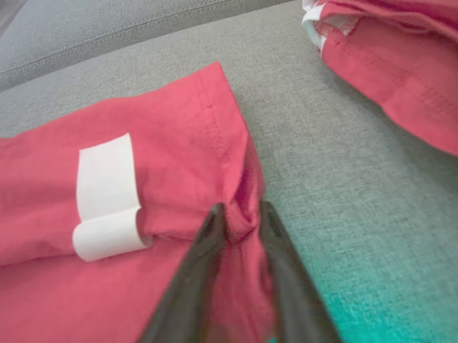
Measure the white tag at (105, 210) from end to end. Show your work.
True size ≈ 4.9 cm
Opposite edges: (94, 146), (113, 255)
Size in pixels = √((113 - 94)² + (255 - 146)²) = 111 px
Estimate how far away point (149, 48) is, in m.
0.21
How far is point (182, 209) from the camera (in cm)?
9.8
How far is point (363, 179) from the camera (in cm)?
10.3
